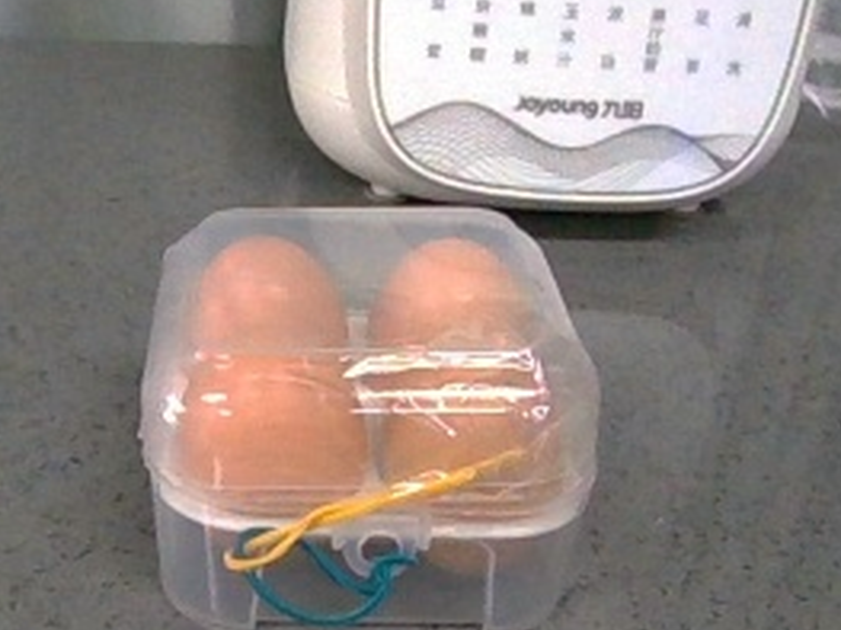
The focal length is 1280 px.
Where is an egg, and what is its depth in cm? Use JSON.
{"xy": [263, 295], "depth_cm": 30.7}
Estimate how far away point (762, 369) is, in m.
0.414
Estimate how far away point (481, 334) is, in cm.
29.3
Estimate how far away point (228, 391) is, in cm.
27.0
